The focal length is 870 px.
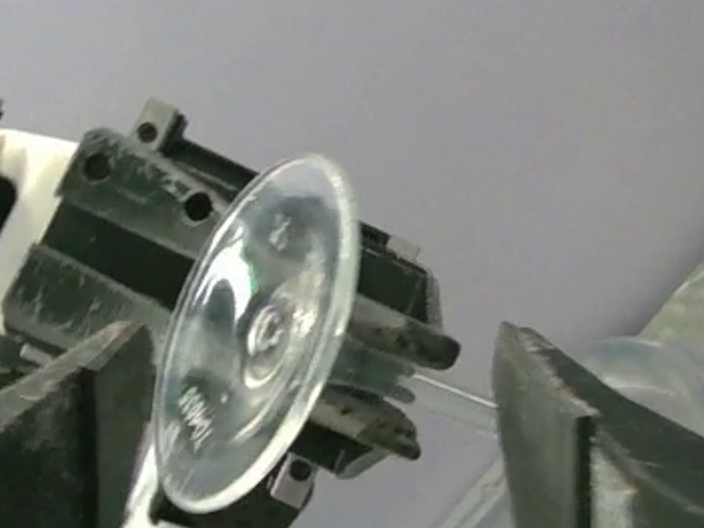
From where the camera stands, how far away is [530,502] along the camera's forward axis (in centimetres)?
12.3

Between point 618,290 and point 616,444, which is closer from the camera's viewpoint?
point 616,444

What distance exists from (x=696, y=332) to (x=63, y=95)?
52.5cm

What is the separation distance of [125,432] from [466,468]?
29.04 inches

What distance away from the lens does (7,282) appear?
23.8 cm

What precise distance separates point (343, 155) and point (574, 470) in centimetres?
57.5

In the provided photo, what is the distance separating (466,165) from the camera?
686 millimetres

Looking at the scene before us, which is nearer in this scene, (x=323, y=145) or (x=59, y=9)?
(x=59, y=9)

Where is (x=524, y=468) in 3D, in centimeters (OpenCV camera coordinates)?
(2.5, 2.9, 12.7)

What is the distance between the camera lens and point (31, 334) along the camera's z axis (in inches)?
8.76

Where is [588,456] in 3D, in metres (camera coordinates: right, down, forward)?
(0.025, 0.020, 0.092)

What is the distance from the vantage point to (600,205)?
724 mm

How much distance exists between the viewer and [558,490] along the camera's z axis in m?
0.106

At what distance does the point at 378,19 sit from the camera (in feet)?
2.039

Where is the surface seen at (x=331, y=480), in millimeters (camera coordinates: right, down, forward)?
(-19, 201, 816)

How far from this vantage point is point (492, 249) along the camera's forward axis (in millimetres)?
726

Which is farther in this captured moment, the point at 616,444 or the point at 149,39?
the point at 149,39

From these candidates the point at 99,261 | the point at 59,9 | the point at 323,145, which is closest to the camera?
the point at 99,261

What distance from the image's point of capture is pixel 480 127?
0.673m

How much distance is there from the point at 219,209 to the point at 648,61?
0.539m

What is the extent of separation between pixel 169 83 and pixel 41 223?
0.398 metres

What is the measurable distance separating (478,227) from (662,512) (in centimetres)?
65.0

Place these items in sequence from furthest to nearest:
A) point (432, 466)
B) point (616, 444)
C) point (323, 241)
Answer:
point (432, 466) > point (323, 241) > point (616, 444)
